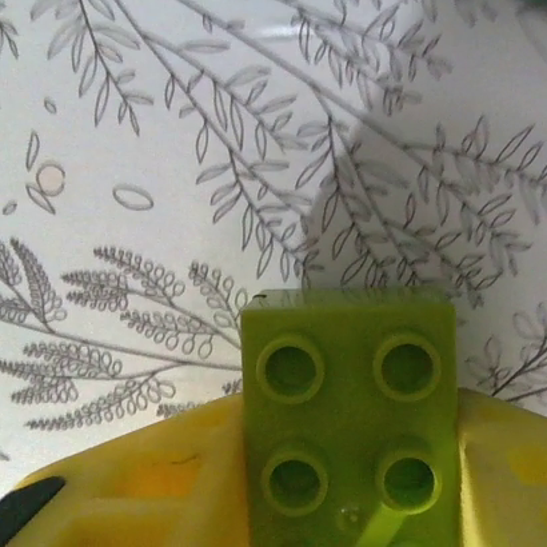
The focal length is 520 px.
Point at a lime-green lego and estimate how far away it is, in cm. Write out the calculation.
Location: (352, 370)
Opposite edges: (244, 420), (456, 416)
Size in pixels = √((456 - 244)² + (420 - 416)²) = 212 px
True size ≈ 3.2 cm
Distance = focal length · true size / size in pixels = 520 · 3.2 / 212 = 7.8 cm
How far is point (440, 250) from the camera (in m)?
0.096
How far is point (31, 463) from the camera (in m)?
0.099
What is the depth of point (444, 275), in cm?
9.6
